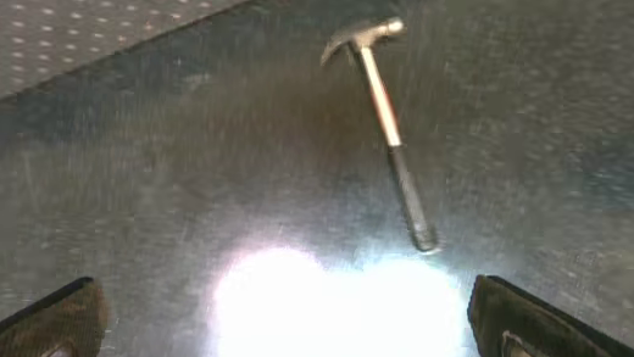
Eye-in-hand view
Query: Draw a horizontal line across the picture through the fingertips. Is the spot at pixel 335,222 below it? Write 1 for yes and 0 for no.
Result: 0
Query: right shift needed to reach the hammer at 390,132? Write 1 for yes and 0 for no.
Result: 1
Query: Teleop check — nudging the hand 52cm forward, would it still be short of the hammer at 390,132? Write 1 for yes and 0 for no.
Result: 0
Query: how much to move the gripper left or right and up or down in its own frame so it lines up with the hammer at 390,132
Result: right 7.7cm, down 5.6cm
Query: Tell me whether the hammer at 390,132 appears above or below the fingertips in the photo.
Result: above
